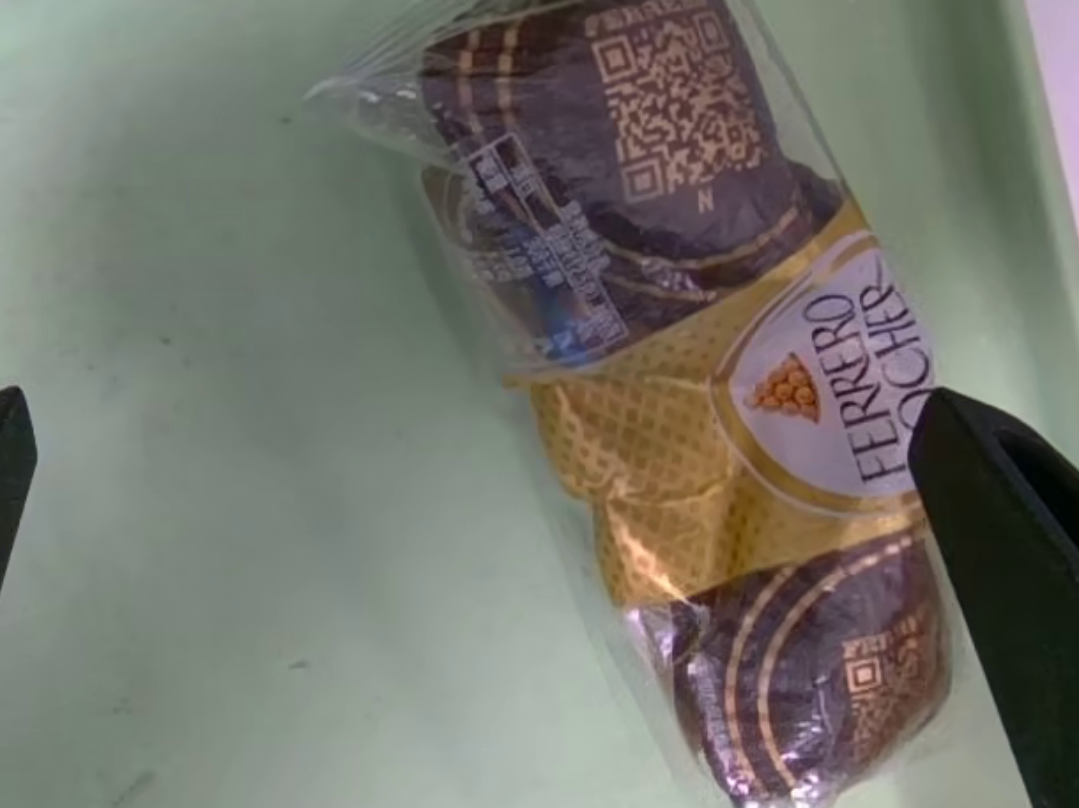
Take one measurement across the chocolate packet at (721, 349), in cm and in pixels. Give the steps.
Real size ~ 4.5 cm
Endpoints: (543, 447), (886, 260)
Size in the image = sqrt((886 - 543)**2 + (447 - 260)**2) = 391 px
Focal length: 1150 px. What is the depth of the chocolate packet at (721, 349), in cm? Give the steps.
Distance from the camera = focal length * real size / size in the image = 1150 * 4.5 / 391 = 13.2 cm
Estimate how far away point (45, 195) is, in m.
0.149
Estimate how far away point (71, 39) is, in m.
0.144
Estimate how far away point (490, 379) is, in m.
0.163
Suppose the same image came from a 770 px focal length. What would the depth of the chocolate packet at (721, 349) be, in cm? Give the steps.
Distance from the camera = focal length * real size / size in the image = 770 * 4.5 / 391 = 8.9 cm
